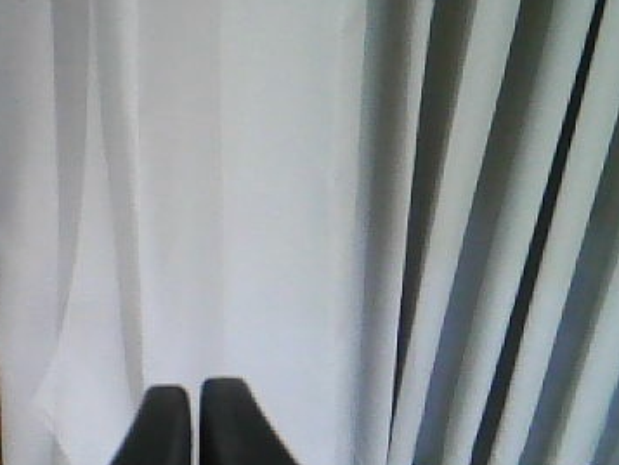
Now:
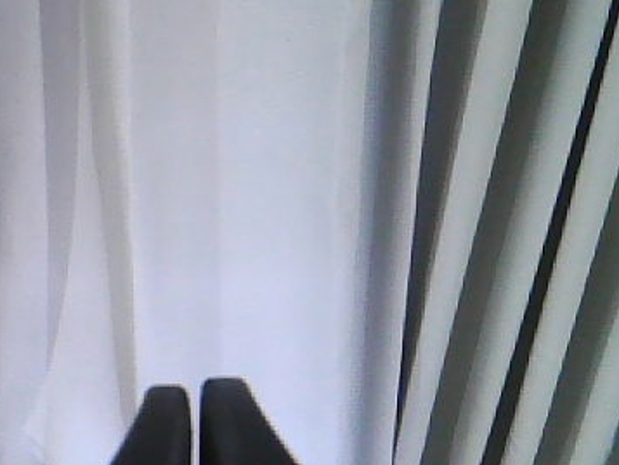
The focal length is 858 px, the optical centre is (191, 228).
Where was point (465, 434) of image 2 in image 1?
[460, 411]
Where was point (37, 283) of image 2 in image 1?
[47, 259]
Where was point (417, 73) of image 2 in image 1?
[412, 58]
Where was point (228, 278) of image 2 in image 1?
[230, 255]
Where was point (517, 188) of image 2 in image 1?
[510, 170]
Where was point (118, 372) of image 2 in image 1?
[125, 344]
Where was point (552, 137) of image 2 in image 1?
[543, 121]
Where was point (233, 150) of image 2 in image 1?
[235, 130]
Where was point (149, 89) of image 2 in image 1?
[156, 71]
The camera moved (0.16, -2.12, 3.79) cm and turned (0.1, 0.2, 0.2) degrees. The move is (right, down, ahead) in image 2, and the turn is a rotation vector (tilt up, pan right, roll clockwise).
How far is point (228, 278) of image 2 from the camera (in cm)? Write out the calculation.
Match in image 1: (230, 255)
Lens distortion: small
With the camera's turn undone = (230, 255) rotated by (-0.1, -0.2, -0.2) degrees = (227, 256)
Shift in y = 256 - 278 = -22 px
Pixels from centre = 256 - 228 = 28 px
Depth = (focal length * move down - pixels from centre * move ahead) / shift = (858 * (-2.12) - 28 * 3.79) / (-22) = (-1818.96 - 106.12) / (-22) = -1925.08 / (-22) = 87.5 cm
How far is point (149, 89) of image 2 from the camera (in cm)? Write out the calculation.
Match in image 1: (156, 71)
Lens distortion: small
With the camera's turn undone = (156, 71) rotated by (-0.1, -0.2, -0.2) degrees = (152, 73)
Shift in y = 73 - 89 = -16 px
Pixels from centre = 73 - 228 = -155 px
Depth = (focal length * move down - pixels from centre * move ahead) / shift = (858 * (-2.12) - (-155) * 3.79) / (-16) = (-1818.96 - (-587.45)) / (-16) = -1231.51 / (-16) = 77.0 cm
